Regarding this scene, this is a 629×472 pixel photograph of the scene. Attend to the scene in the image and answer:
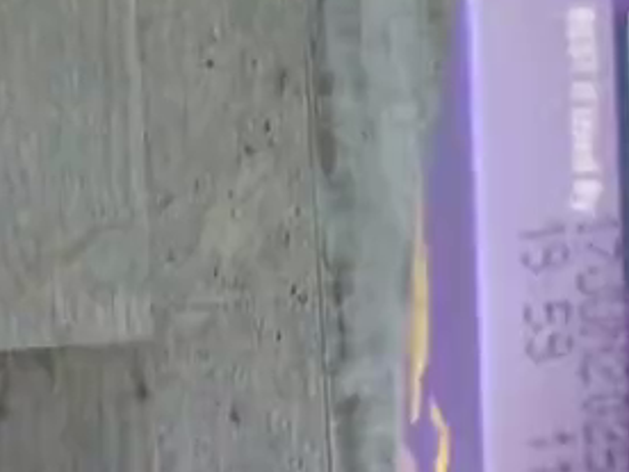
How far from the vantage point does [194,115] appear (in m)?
0.46

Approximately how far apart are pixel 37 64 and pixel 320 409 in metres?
0.15

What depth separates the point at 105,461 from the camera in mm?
454

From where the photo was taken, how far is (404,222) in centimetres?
46.6

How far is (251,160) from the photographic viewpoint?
18.28 inches

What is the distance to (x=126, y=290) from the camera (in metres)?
0.46

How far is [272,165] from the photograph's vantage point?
18.29 inches

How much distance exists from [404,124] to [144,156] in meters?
0.09

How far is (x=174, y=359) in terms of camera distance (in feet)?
1.50

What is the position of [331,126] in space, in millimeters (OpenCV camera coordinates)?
(6, -37, 467)

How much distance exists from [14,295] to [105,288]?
0.097ft

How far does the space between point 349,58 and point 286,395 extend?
4.59 inches

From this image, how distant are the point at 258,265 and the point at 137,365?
52 mm

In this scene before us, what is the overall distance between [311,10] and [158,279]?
105 millimetres

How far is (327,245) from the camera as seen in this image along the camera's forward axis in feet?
1.52

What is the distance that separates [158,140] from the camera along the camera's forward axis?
0.46 metres

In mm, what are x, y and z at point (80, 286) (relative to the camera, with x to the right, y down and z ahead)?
(-77, 17, 458)

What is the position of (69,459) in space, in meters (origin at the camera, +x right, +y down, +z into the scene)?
(-0.081, 0.073, 0.453)
